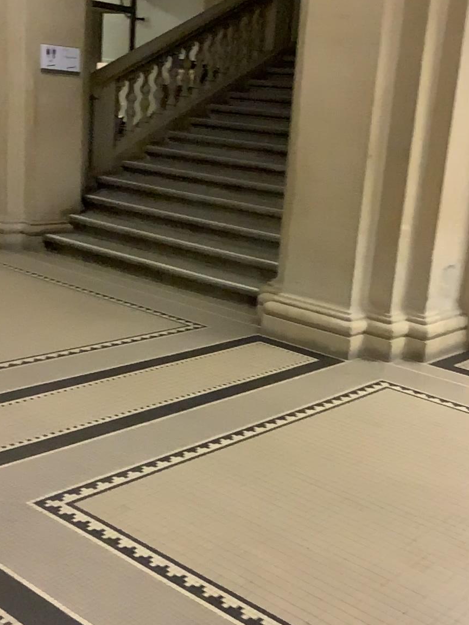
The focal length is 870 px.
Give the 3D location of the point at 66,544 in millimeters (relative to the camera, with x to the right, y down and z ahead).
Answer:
(-560, 776, 2908)

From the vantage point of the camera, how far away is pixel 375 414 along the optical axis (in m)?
4.35

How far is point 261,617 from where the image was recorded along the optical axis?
258cm

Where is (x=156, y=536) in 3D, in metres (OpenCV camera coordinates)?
(-0.27, 0.78, 3.01)

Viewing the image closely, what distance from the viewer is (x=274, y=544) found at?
3.01 meters

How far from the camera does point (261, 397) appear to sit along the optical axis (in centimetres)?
447

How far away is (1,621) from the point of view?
2460 mm

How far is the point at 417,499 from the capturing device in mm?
3430

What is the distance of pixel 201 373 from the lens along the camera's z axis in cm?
476

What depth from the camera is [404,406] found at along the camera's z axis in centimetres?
450

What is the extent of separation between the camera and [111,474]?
348 cm
